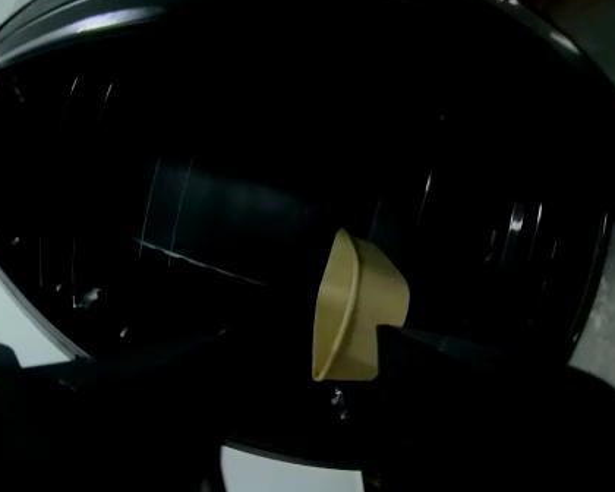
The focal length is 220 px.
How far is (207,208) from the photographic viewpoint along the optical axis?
41.9cm

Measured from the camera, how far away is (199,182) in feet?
1.348

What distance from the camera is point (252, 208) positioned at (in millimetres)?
416

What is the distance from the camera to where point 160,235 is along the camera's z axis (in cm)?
43.8

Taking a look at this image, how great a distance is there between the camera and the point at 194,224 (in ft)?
1.403

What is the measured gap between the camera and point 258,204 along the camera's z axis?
1.356 feet

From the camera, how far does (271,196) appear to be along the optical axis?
40.9 centimetres
